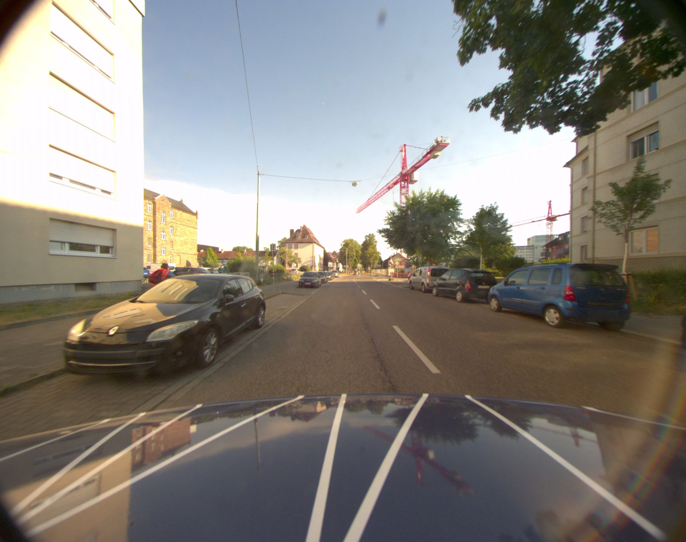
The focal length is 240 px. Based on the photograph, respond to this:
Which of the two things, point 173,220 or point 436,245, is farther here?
point 173,220

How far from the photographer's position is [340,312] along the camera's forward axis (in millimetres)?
10094

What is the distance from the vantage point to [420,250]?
27272 mm

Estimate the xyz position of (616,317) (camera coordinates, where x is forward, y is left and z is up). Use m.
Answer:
(5.64, -6.37, -1.02)

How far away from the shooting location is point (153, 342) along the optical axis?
3.27m

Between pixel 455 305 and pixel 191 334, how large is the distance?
11.9 m

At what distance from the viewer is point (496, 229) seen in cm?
1738

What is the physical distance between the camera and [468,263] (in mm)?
29823

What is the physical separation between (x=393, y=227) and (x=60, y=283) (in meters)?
26.1

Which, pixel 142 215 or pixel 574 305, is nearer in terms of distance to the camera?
pixel 574 305

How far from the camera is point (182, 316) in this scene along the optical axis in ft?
12.9

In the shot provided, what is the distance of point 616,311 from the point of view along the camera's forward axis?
223 inches

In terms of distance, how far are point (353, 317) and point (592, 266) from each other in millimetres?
19653

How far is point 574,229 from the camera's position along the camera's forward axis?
1055 inches

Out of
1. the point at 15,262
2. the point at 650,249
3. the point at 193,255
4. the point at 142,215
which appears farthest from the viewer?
the point at 193,255

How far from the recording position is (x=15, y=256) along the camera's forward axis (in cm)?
818

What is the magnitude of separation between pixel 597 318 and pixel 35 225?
17.5 meters

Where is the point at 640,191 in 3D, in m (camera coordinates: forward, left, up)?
(8.39, -10.32, 2.86)

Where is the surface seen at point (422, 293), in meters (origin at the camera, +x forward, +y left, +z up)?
(15.85, -5.10, -1.31)

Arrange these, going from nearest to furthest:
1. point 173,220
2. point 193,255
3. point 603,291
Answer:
1. point 603,291
2. point 173,220
3. point 193,255

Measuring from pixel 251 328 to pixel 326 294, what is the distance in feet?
34.6

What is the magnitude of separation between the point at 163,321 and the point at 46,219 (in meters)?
10.3

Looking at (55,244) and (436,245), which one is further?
(436,245)
